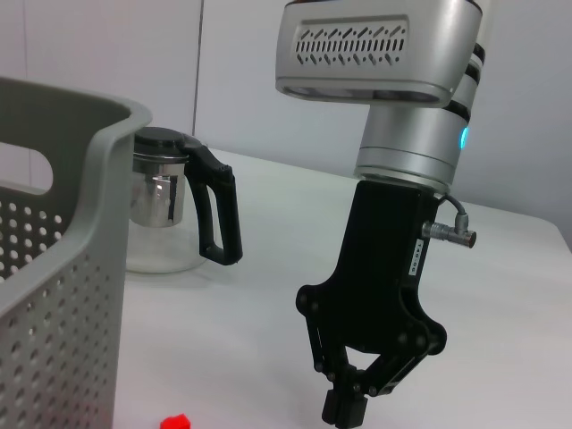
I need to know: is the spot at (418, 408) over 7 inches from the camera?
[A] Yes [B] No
[A]
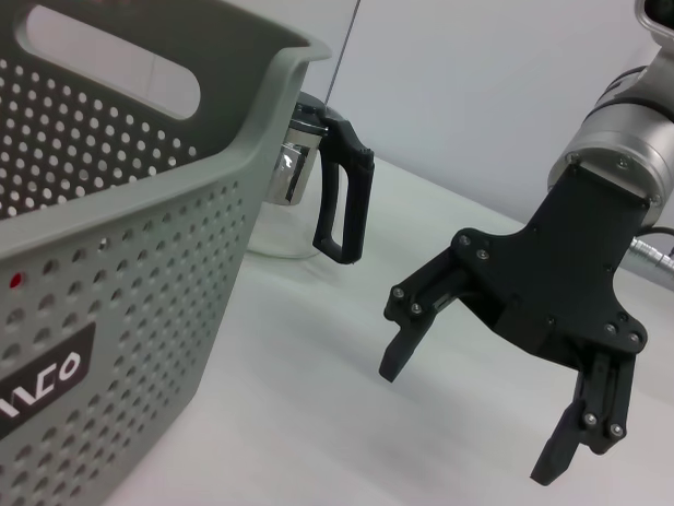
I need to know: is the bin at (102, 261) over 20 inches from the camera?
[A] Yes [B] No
[B]
